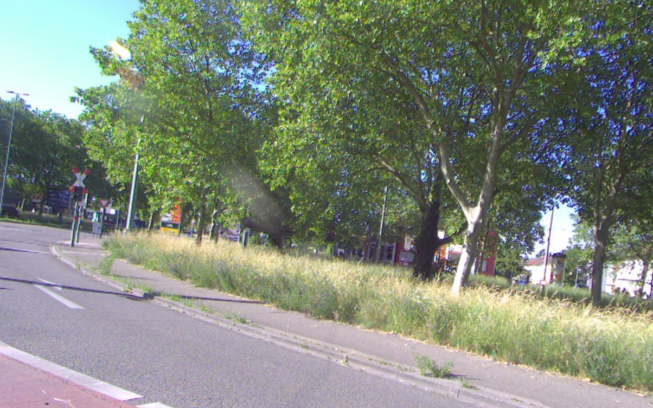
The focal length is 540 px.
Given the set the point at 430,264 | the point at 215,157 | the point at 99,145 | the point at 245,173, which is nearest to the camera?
the point at 245,173

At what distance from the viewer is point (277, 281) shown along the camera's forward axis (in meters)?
14.0

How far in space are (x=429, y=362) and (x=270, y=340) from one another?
129 inches

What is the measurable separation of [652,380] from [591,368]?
0.85m

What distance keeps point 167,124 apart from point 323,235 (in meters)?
9.06

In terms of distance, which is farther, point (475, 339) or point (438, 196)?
point (438, 196)

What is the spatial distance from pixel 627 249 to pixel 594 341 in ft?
166

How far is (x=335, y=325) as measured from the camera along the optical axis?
1097cm

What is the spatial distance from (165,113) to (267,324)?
63.0 ft

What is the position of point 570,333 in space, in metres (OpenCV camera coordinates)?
(4.04, 2.05, 8.40)

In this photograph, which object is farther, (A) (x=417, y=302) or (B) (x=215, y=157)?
(B) (x=215, y=157)

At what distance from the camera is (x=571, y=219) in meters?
48.8

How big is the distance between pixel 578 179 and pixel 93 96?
28277 mm

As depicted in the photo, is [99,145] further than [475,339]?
Yes

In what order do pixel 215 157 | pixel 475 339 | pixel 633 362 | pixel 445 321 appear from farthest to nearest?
pixel 215 157 > pixel 445 321 > pixel 475 339 > pixel 633 362

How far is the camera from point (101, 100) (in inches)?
958

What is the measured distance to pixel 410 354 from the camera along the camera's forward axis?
8.69 m

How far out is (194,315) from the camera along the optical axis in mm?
11390

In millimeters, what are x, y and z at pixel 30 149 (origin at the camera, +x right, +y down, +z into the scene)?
(-43562, -7409, 84496)

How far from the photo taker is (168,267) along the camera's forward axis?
57.6 feet

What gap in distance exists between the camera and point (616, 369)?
24.8 ft

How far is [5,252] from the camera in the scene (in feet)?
71.1

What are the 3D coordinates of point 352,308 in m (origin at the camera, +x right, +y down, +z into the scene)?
(0.59, 2.27, 11.94)
